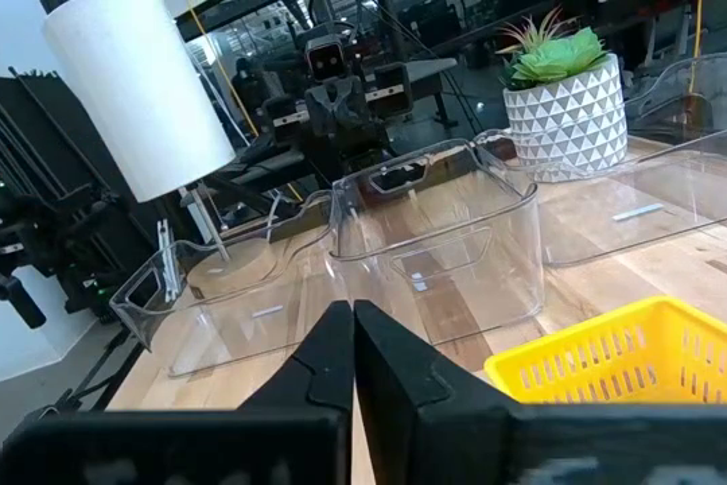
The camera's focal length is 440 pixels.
> How far forward along the tool axis does the yellow basket seen at (649, 354) sit relative to the gripper's fingertips? No need to be exact. Write numbers in words.
thirteen centimetres
> Left or right: which way must the jaws travel to line up with the yellow basket seen at (649, 354)?
right
> wrist view, fingers at the yellow basket seen at (649, 354), up or down?
down
